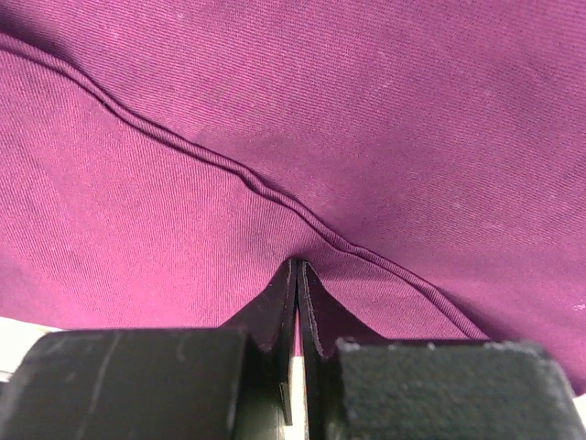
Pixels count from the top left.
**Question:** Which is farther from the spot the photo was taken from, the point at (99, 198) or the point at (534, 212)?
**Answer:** the point at (99, 198)

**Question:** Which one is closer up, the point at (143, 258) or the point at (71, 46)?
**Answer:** the point at (71, 46)

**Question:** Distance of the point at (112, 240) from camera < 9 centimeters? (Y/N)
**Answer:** N

